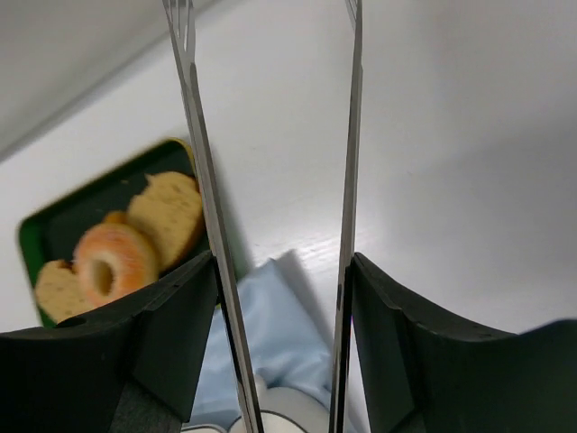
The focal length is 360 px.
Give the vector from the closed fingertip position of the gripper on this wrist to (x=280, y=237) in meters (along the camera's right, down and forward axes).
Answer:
(-0.009, 0.004, 0.195)

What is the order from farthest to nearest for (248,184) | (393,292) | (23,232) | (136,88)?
(23,232)
(136,88)
(248,184)
(393,292)

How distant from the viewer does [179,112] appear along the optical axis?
0.377m

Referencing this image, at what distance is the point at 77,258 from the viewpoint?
35.2cm

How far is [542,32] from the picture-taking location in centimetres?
25.4

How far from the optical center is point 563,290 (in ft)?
0.856

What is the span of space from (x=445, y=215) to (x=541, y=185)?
0.230 ft

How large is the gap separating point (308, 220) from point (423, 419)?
268 millimetres

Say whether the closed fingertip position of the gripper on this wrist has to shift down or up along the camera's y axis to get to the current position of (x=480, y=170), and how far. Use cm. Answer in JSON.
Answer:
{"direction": "up", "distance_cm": 5.3}

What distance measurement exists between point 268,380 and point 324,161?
0.218 m

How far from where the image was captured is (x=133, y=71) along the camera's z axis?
399mm

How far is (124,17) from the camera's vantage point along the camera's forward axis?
0.335 metres

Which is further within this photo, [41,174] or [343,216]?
[41,174]

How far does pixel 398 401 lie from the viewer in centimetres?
7.5

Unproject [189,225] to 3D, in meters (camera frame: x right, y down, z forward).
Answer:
(-0.106, 0.012, 0.351)

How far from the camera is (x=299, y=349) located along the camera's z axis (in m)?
0.329

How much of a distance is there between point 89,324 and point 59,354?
2.4 cm

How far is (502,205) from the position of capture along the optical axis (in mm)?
272

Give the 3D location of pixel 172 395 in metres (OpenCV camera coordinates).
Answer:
(-0.034, 0.050, 0.096)

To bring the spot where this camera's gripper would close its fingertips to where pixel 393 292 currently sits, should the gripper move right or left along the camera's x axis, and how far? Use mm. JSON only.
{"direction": "right", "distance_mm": 33}

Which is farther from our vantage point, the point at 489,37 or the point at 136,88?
the point at 136,88

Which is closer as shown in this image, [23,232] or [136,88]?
[136,88]

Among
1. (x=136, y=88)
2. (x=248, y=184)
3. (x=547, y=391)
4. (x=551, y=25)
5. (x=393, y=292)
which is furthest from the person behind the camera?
(x=136, y=88)

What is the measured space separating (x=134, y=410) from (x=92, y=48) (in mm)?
396

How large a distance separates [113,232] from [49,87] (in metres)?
0.197

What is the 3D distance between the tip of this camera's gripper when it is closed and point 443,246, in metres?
0.190

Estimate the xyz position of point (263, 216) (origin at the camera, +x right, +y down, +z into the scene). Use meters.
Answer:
(-0.032, 0.003, 0.350)
